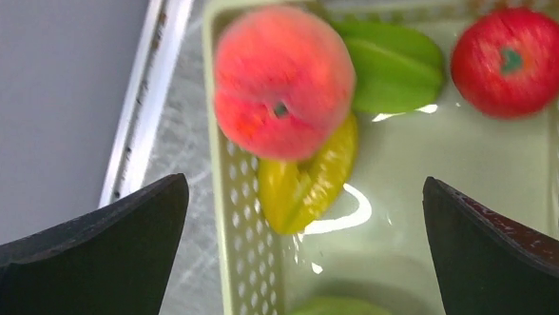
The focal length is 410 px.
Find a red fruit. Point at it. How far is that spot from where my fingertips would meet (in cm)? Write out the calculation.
Where the fingertips would meet: pixel (304, 186), depth ≈ 14.9 cm
Red fruit: pixel (510, 56), depth ≈ 21.1 cm
Forward = object depth − fingertip depth = 21.1 − 14.9 = 6.2 cm
Right of the fingertips ≈ 10.4 cm
Down from the fingertips ≈ -5.9 cm
Straight-line distance = √(forward² + right² + down²) = √(6.2² + 10.4² + (-5.9)²) = 13.5 cm
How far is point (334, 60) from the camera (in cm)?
19.3
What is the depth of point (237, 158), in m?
0.252
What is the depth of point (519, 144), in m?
0.274
